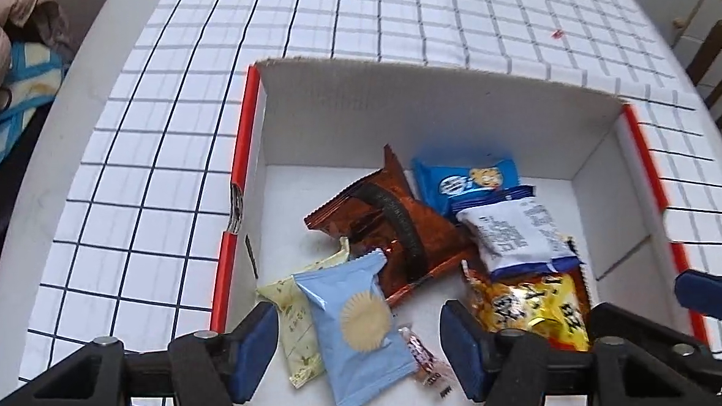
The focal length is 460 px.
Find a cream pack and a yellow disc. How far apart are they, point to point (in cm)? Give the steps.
Cream pack: at (294, 334), depth ≈ 26.9 cm
Yellow disc: at (357, 327), depth ≈ 25.5 cm
Difference in the image plane ≈ 3.9 cm
Depth difference = 26.9 - 25.5 = 1.4 cm
Distance = √(difference in the image plane² + depth difference²) = √(3.9² + 1.4²) = 4.1 cm
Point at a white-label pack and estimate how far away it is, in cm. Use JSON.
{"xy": [518, 236], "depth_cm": 28.4}
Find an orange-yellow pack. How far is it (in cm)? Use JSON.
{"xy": [536, 302], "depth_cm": 25.5}
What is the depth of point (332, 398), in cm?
27.4
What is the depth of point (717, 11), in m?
0.733
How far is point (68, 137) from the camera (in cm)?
36.1
